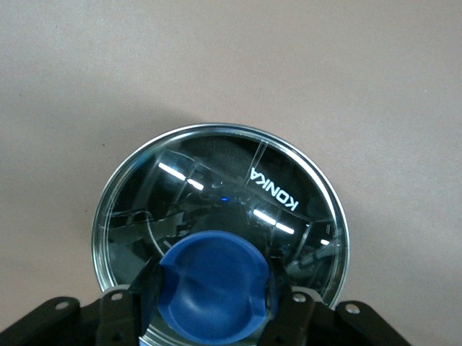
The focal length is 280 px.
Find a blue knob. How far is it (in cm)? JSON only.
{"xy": [208, 293], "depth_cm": 14.0}
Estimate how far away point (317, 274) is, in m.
0.185
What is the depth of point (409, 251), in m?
0.267
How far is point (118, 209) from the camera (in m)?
0.186
